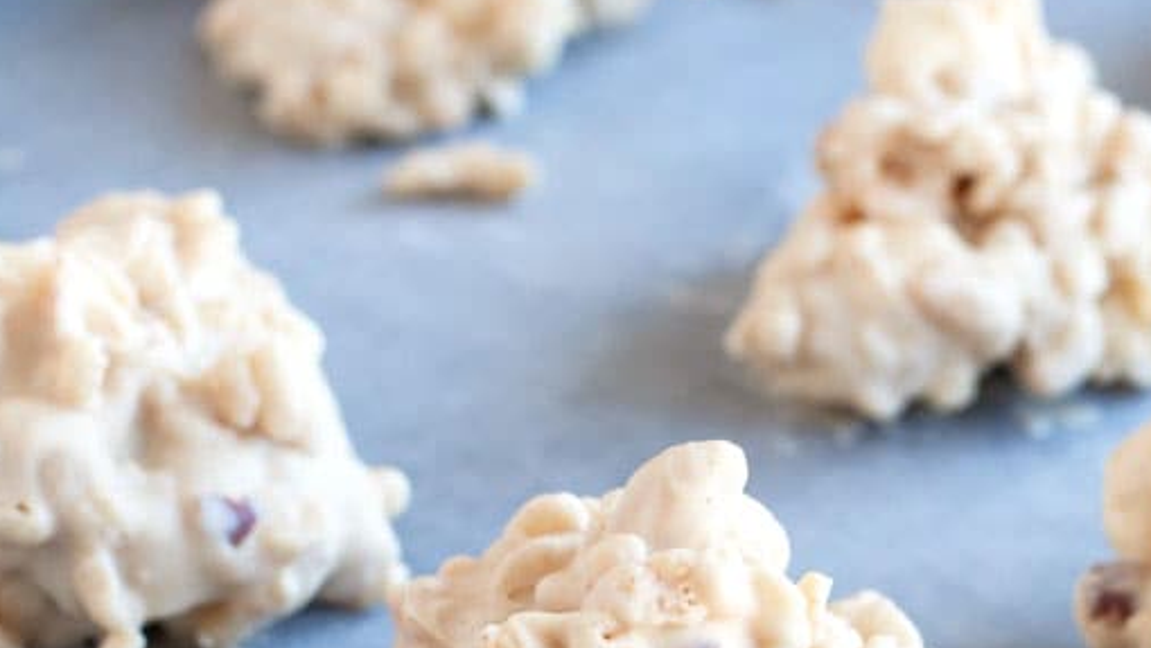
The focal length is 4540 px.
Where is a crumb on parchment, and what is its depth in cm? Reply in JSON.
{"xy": [461, 172], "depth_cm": 43.1}
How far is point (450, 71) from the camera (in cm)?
44.2
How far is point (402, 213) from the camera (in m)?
0.43
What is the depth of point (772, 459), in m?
0.40
